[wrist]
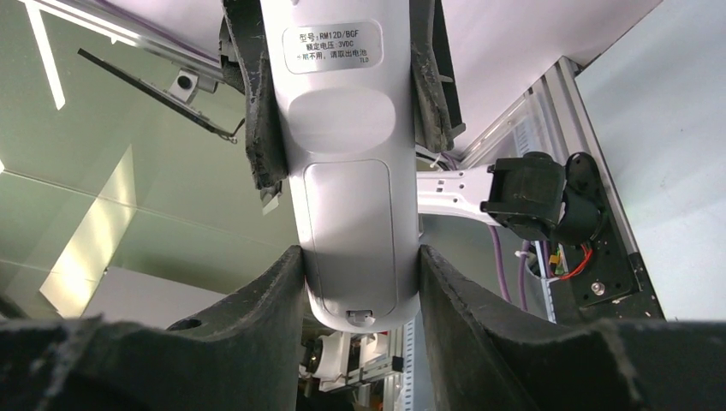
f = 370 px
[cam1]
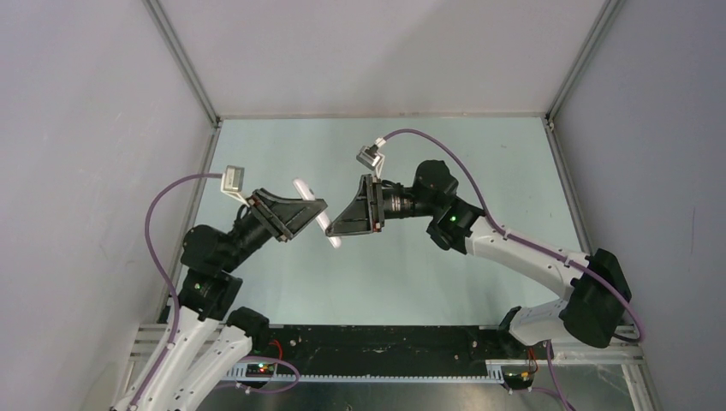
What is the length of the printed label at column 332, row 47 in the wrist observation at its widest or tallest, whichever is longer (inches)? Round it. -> 1 inch
